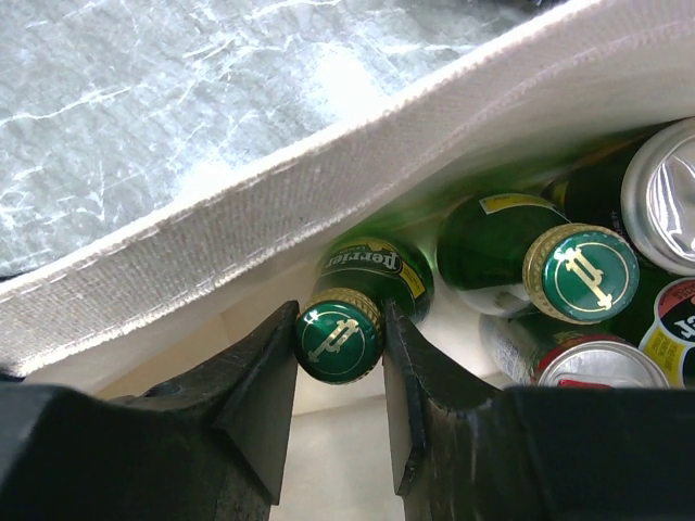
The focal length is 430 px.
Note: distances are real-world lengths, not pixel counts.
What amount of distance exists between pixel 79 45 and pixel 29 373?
0.337 m

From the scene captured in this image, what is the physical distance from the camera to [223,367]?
3.38 inches

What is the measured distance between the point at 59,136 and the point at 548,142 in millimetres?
360

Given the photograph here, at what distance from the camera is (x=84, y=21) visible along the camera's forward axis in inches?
12.87

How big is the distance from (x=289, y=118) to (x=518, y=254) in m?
0.214

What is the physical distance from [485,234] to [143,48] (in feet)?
0.978

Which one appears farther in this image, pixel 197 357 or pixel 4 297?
pixel 197 357

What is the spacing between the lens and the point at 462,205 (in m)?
0.221

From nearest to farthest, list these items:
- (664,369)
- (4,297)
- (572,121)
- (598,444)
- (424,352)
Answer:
(598,444)
(4,297)
(424,352)
(572,121)
(664,369)

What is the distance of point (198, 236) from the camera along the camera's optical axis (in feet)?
0.209

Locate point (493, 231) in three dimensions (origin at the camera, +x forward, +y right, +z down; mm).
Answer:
(178, 57, -11)

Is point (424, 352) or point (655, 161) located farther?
point (655, 161)

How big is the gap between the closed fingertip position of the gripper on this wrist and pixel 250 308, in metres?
0.185

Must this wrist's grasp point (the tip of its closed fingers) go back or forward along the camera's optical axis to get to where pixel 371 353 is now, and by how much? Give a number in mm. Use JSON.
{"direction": "back", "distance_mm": 53}

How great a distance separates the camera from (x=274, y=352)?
0.327ft

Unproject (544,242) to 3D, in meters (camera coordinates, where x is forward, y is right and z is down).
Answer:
(0.122, 0.054, -0.004)

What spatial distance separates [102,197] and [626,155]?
351mm

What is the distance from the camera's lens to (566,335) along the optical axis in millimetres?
179

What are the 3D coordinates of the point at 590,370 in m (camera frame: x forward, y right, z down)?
(0.168, 0.093, 0.045)

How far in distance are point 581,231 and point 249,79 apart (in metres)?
0.272

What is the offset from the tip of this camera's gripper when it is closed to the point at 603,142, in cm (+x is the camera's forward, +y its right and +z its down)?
(3.2, 11.1, -6.8)

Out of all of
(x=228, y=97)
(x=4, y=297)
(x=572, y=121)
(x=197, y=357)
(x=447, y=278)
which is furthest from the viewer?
(x=228, y=97)

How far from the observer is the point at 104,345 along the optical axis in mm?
90

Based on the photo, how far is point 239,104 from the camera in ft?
1.034

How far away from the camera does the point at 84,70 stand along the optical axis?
330mm

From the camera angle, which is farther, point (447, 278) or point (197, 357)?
point (197, 357)

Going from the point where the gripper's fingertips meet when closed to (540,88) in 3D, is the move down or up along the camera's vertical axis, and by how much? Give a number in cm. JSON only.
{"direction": "up", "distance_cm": 4.8}
